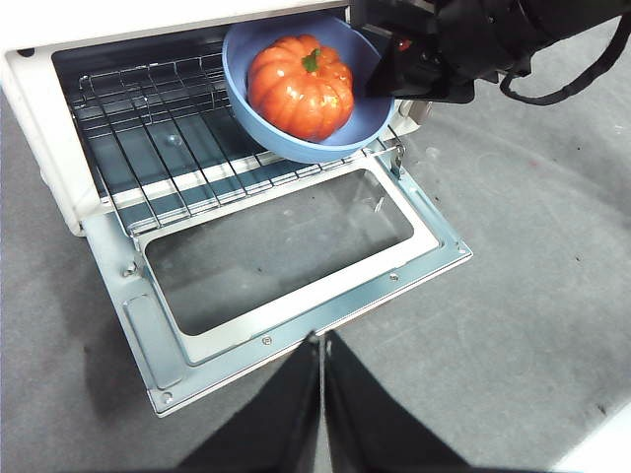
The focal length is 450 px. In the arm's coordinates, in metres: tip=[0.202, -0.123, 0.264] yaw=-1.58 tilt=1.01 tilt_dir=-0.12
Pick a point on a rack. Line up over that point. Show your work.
Rack: at (173, 148)
Spot straight below the gripper: below the image
Offset right in the image ≈ -0.109 m
Offset up in the image ≈ 0.267 m
Image right, in the arm's axes = (cos(yaw), sin(yaw)) = (cos(-1.58), sin(-1.58)) = (-0.009, -1.000)
Image up, in the arm's axes = (-sin(yaw), cos(yaw)) = (1.000, -0.009)
Move = offset right × image right + offset up × image up = -0.109 × (-0.009, -1.000) + 0.267 × (1.000, -0.009) = (0.268, 0.107) m
New position = tip + move = (0.202, -0.123) + (0.268, 0.107) = (0.470, -0.016) m
Length of the move = √(0.268² + 0.107²) = 0.289 m
Already lined up (within 0.02 m)? 0.289 ≥ 0.02, so no
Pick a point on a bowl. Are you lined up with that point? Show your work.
Bowl: at (297, 143)
Spot straight below the gripper: below the image
Offset right in the image ≈ -0.003 m
Offset up in the image ≈ 0.188 m
Image right, in the arm's axes = (cos(yaw), sin(yaw)) = (cos(-1.58), sin(-1.58)) = (-0.009, -1.000)
Image up, in the arm's axes = (-sin(yaw), cos(yaw)) = (1.000, -0.009)
Move = offset right × image right + offset up × image up = -0.003 × (-0.009, -1.000) + 0.188 × (1.000, -0.009) = (0.188, 0.001) m
New position = tip + move = (0.202, -0.123) + (0.188, 0.001) = (0.390, -0.122) m
Length of the move = √(0.188² + 0.001²) = 0.188 m
Lined up (within 0.02 m)? 0.188 ≥ 0.02, so no
